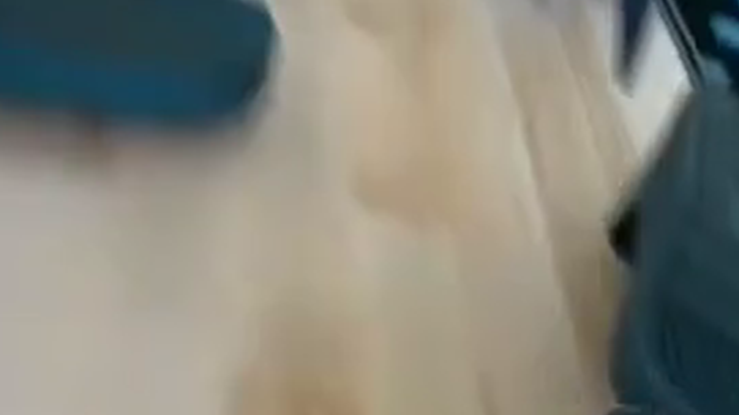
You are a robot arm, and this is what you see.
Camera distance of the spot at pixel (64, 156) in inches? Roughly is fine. Around 13 in.
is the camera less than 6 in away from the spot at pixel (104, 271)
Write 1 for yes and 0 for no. 0
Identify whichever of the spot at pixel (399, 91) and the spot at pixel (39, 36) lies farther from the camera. It's the spot at pixel (399, 91).
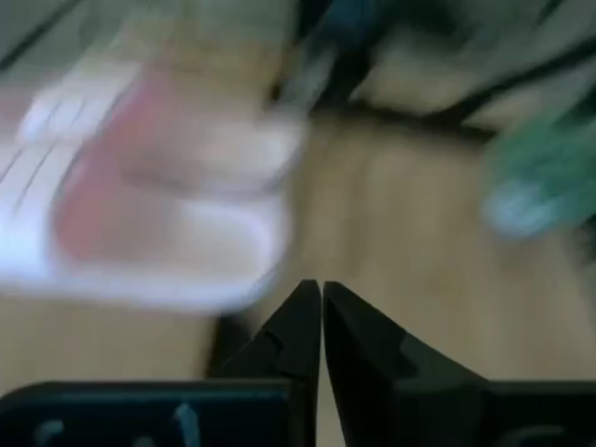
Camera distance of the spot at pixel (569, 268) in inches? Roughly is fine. Around 18 in.
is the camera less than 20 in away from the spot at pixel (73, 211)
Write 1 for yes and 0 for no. 1
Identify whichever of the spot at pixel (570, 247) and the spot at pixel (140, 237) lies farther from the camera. It's the spot at pixel (570, 247).
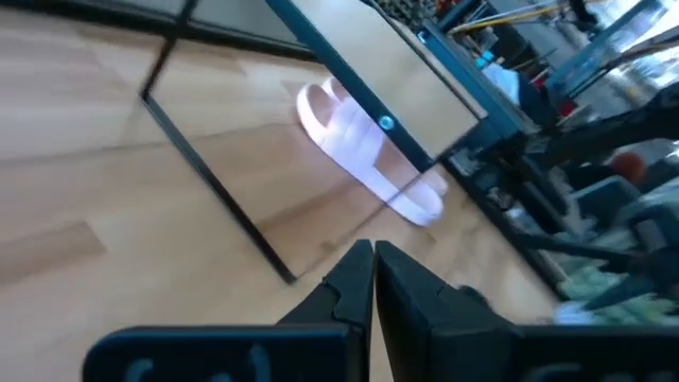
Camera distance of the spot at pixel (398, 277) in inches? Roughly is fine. Around 3 in.
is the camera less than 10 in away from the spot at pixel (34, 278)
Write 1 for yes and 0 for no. 1
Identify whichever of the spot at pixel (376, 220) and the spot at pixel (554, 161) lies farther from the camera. It's the spot at pixel (554, 161).
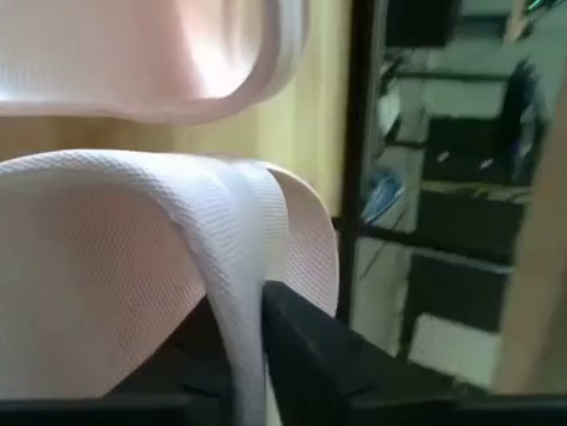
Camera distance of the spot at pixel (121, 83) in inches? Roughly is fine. Around 6 in.
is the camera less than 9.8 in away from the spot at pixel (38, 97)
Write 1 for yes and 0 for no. 1
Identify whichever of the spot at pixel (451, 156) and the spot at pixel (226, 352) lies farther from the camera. It's the spot at pixel (451, 156).
